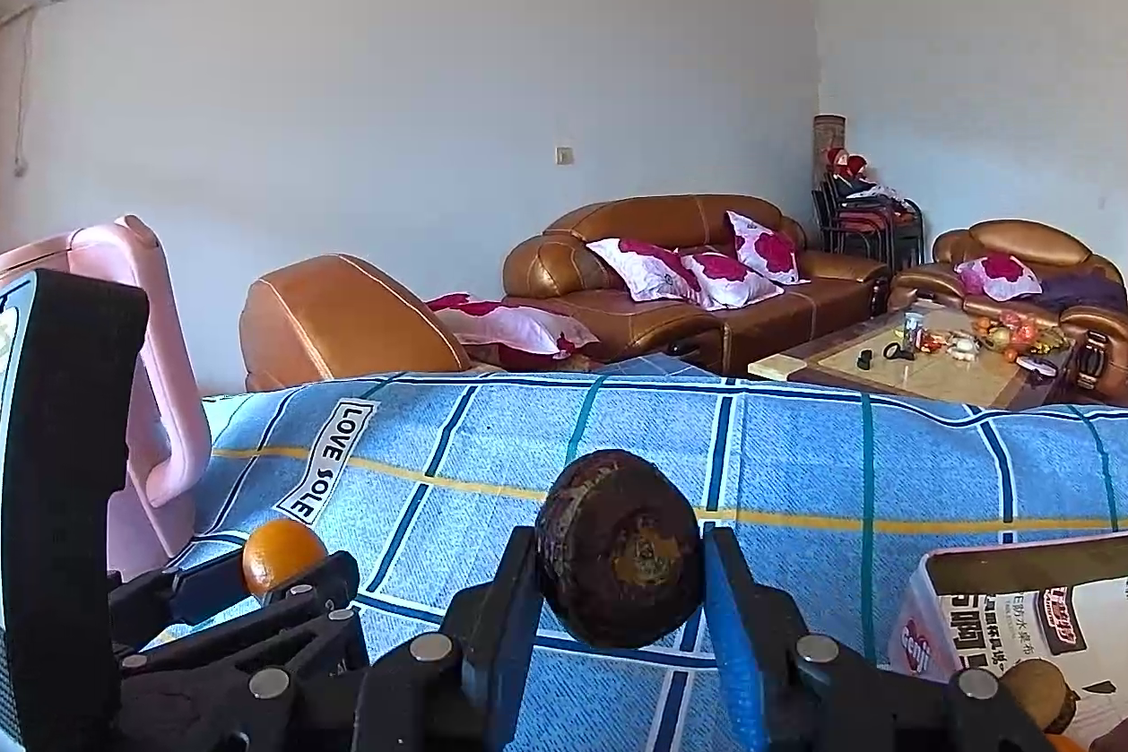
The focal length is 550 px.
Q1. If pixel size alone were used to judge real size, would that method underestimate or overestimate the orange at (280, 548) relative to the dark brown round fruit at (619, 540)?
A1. Underestimate

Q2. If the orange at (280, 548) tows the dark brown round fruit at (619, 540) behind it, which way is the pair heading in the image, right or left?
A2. Left

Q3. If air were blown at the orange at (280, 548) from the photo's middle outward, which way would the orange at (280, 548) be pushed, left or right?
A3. Left

